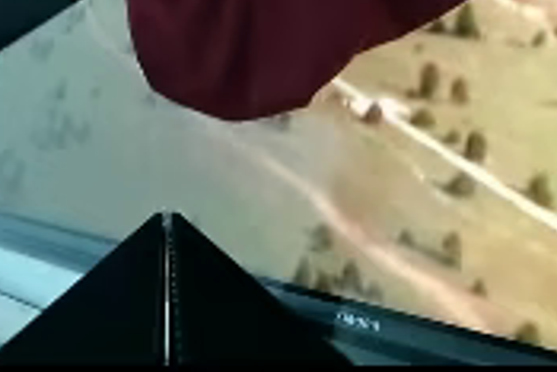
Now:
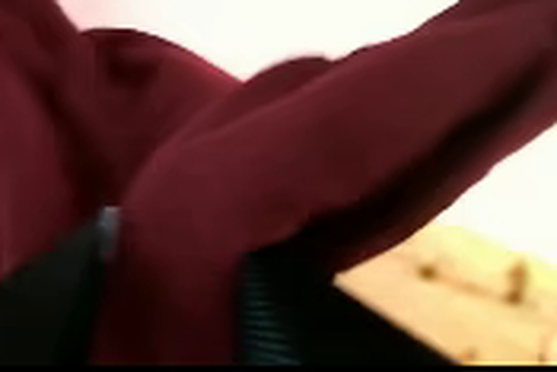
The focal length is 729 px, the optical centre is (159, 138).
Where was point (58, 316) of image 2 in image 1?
on the gripper
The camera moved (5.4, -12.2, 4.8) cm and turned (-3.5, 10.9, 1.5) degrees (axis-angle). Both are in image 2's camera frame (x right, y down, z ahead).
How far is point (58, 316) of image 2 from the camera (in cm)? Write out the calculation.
Same point in image 1: it moves with the camera, so can't triangulate
Estimated depth ≈ 13.7 cm
